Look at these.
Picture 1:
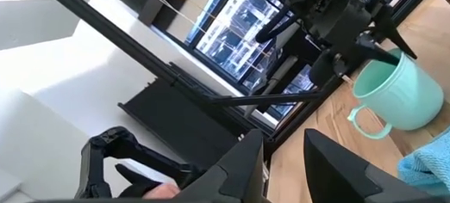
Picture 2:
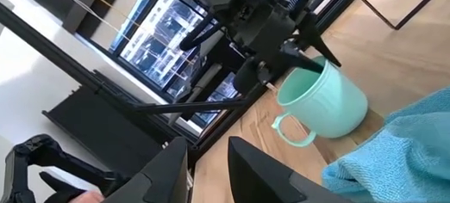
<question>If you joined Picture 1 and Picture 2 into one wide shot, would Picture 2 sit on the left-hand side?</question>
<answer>no</answer>
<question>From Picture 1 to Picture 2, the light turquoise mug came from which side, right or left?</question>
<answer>right</answer>
